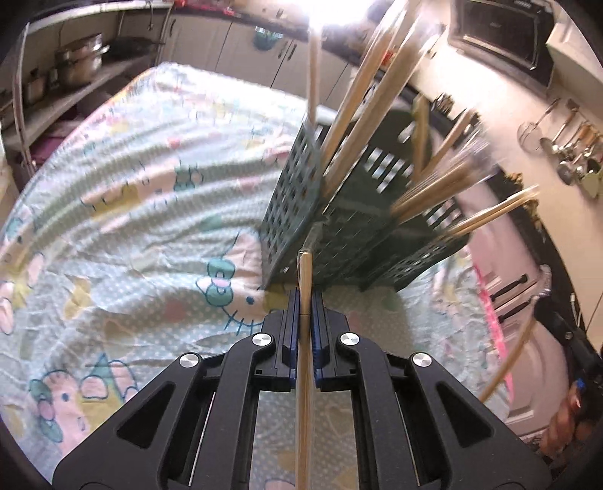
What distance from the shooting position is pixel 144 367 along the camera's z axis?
113mm

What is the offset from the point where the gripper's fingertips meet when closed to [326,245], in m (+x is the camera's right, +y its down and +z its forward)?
(0.018, -0.032, 0.027)

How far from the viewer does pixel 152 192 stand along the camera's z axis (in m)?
0.192

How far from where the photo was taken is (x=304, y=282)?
11.1cm

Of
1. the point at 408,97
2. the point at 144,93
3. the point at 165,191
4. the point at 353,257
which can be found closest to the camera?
the point at 353,257

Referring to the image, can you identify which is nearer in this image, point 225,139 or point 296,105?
point 225,139

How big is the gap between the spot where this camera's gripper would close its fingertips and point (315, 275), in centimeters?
6.7

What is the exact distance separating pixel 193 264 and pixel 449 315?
335mm

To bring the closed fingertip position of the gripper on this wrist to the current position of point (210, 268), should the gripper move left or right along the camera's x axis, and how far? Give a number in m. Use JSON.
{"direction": "left", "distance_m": 0.075}

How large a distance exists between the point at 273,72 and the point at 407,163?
1498 mm

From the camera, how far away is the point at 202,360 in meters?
0.066

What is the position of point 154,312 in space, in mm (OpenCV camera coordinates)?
(-105, 51, 138)

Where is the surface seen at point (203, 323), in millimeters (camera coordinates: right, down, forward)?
(-71, 61, 152)

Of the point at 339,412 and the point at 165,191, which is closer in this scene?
the point at 339,412

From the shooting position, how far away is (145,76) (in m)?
0.320

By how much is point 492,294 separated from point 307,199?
59.6 cm

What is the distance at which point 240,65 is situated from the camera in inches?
45.38

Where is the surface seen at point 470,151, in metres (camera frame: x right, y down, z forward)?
(0.073, -0.039, 0.075)

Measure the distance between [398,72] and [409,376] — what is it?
0.346 ft

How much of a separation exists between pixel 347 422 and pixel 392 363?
13.0 centimetres

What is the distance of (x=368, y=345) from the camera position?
7.3 centimetres

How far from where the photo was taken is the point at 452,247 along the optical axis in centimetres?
19.6

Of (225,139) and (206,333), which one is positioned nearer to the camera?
(206,333)

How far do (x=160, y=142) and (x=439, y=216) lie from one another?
341mm

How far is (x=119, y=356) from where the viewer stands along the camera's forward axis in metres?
0.108

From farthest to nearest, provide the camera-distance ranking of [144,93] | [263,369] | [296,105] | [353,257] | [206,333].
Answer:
1. [296,105]
2. [144,93]
3. [353,257]
4. [206,333]
5. [263,369]

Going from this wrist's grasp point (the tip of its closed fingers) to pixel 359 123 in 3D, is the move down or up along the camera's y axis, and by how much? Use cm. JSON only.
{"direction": "up", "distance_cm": 8.4}
